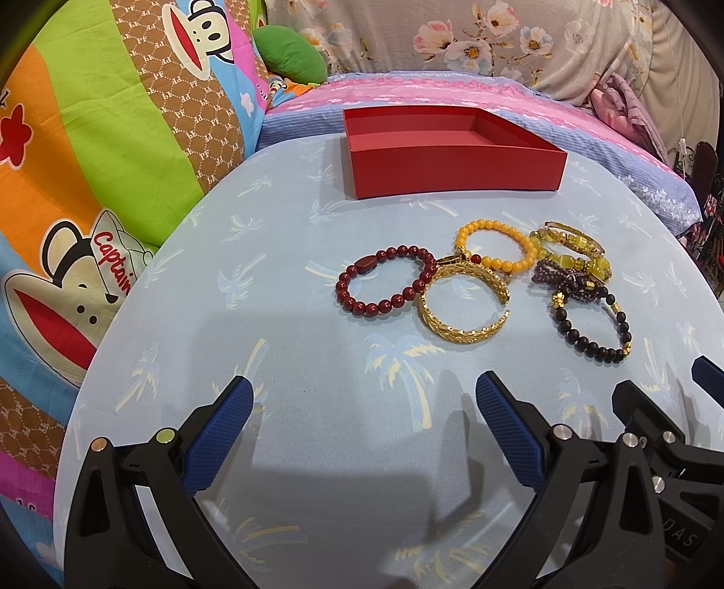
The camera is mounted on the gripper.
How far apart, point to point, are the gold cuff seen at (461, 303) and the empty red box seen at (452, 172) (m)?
0.140 m
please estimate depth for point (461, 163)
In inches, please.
8.8 in
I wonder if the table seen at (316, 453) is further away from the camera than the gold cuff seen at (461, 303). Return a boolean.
False
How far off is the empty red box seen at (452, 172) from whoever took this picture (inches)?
9.1 in
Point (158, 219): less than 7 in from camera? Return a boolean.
False
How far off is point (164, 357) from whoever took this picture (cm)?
14.8 cm
